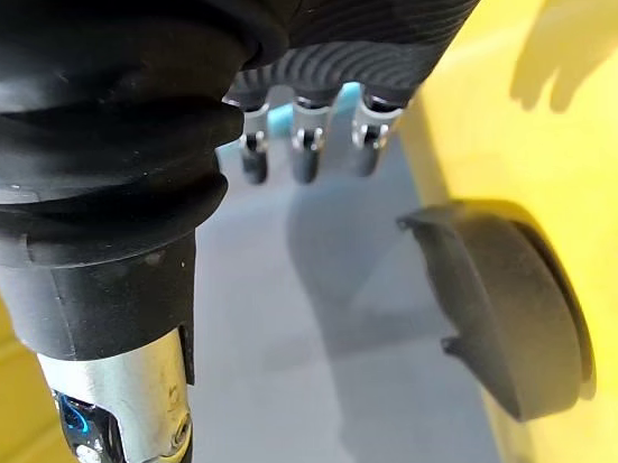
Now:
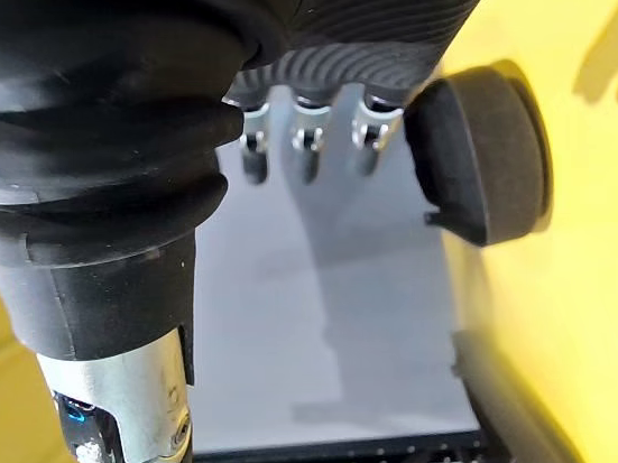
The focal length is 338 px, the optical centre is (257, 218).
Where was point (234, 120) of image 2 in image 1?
on the gripper
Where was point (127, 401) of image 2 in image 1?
moved
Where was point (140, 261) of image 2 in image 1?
on the gripper
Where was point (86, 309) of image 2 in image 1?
on the gripper
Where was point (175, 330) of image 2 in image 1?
on the gripper
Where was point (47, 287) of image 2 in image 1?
on the gripper
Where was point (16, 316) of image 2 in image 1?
on the gripper
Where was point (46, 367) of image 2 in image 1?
on the gripper
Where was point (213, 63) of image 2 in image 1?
on the gripper
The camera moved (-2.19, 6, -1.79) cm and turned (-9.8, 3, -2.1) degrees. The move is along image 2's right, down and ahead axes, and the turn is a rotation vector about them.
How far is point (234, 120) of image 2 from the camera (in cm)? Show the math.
Match in image 1: it moves with the camera, so can't triangulate
Estimated depth ≈ 7.1 cm
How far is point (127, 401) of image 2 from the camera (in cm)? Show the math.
Match in image 1: it moved, so can't triangulate
Estimated depth ≈ 8.9 cm
